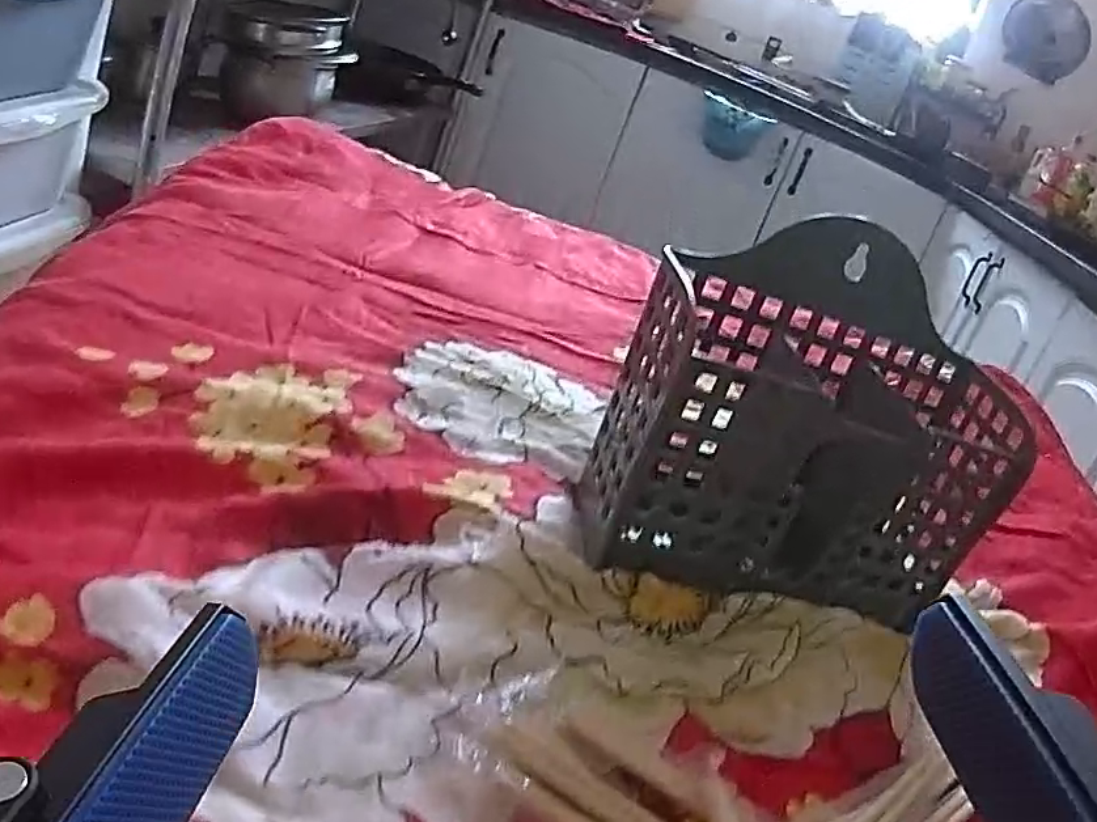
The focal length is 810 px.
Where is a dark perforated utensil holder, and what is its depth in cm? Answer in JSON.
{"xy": [804, 428], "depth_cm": 29.5}
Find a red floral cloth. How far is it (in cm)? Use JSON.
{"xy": [261, 297], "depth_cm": 40.9}
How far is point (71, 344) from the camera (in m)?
0.308
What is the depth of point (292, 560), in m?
0.260
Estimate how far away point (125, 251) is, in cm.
39.8
